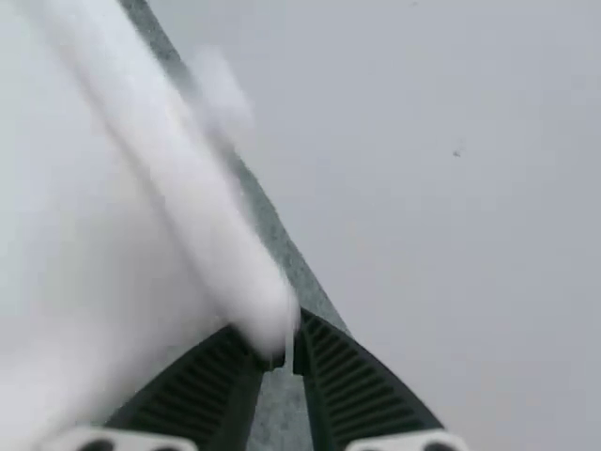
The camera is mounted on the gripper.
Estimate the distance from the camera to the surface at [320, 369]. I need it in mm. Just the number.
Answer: 96
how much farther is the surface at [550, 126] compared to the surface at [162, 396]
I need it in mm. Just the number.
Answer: 121
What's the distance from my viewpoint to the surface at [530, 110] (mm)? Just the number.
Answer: 205
